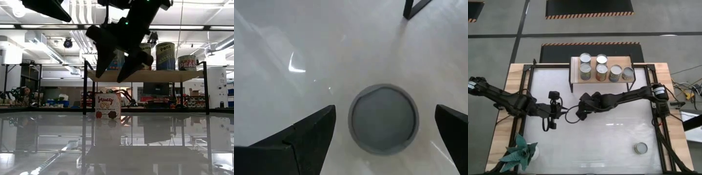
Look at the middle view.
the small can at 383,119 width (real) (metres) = 0.064
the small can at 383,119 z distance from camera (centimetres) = 14.8
